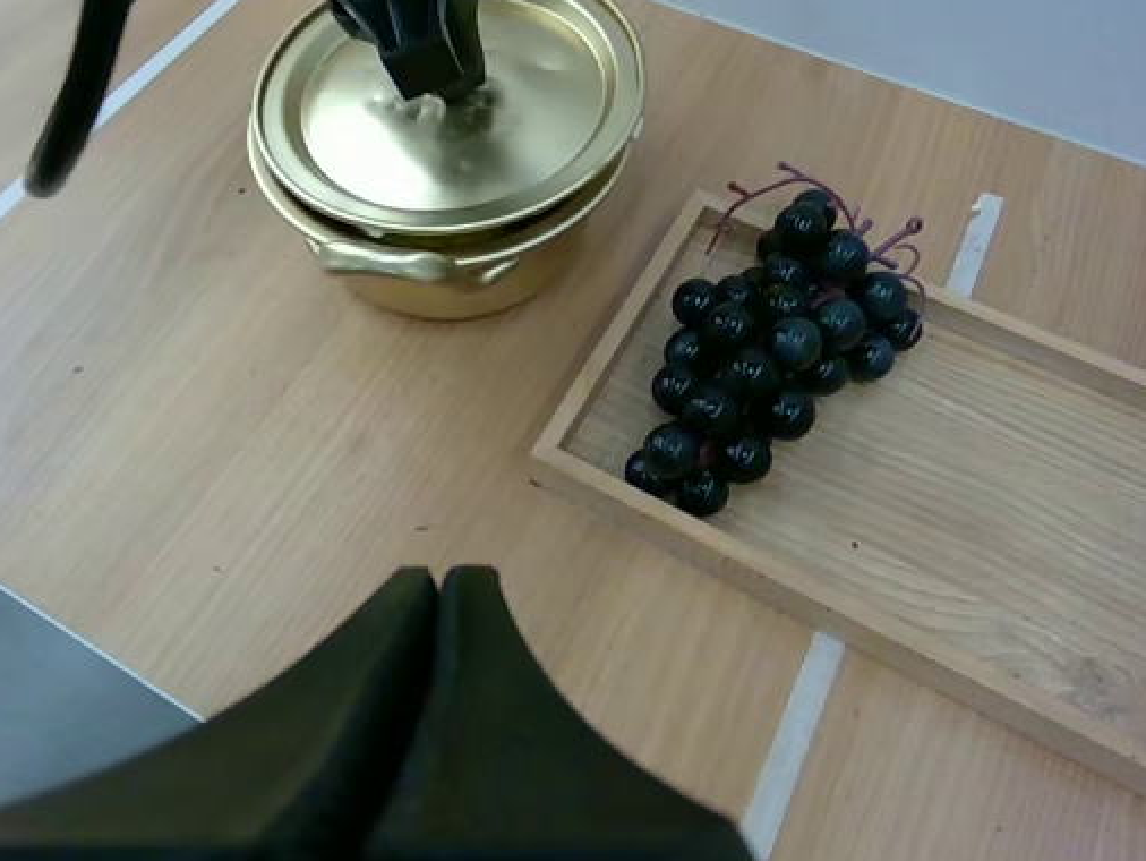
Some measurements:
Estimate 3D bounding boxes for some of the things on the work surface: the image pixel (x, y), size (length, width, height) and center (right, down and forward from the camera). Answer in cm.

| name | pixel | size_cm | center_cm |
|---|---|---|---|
| gold metal pot | [497, 270] | [14.4, 5.9, 9.2] | [-5.3, -6.3, 36.2] |

